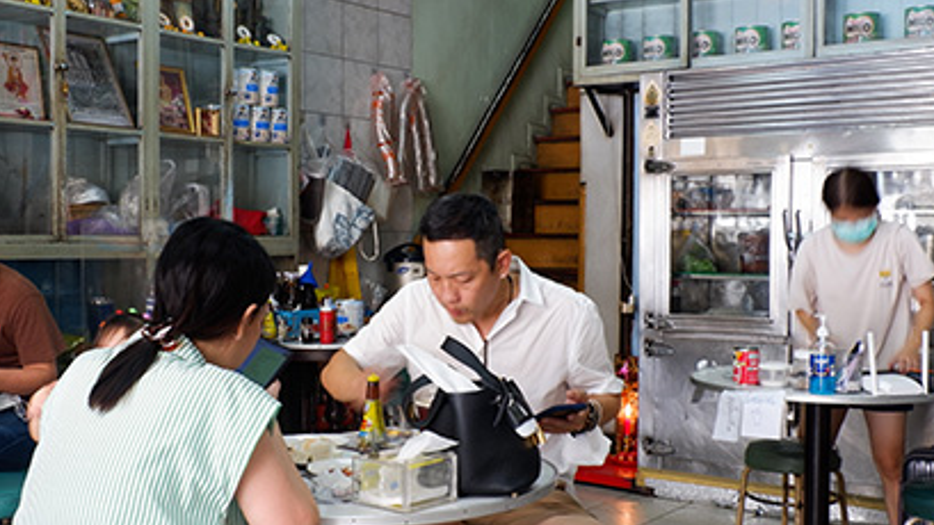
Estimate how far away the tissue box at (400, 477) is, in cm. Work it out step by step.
Edges: (356, 484), (456, 481)
Real span ≈ 20.4 cm
Span in pixels = √((456 − 356)² + (484 − 481)²) = 100 px
Focal length ≈ 1160 px
Distance from the camera = focal length × real span ÷ span in pixels = 1160 × 20.4 ÷ 100 = 236.6 cm
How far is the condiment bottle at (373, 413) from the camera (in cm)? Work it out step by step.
Edges: (369, 375), (375, 452)
Real span ≈ 18.6 cm
Span in pixels = √((375 − 369)² + (452 − 375)²) = 77 px
Distance from the camera = focal length × real span ÷ span in pixels = 1160 × 18.6 ÷ 77 = 280.2 cm
